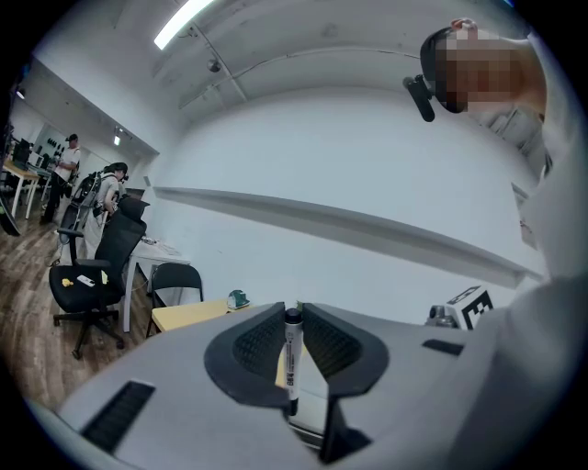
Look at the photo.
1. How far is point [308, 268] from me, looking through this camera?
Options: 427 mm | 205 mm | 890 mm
890 mm
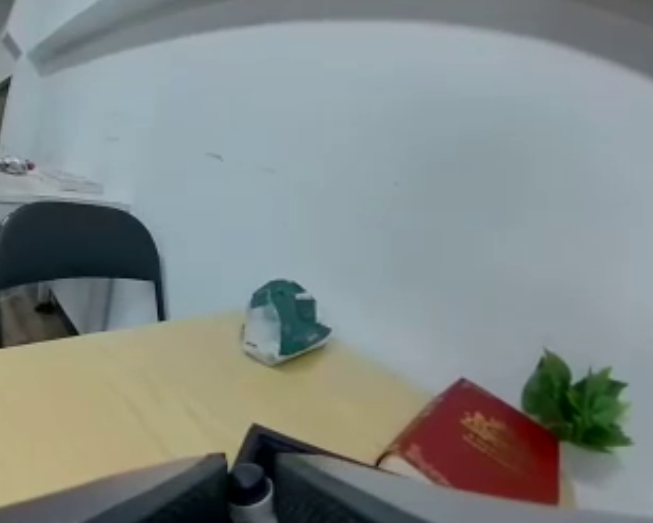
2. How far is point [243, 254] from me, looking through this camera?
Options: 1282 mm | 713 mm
713 mm
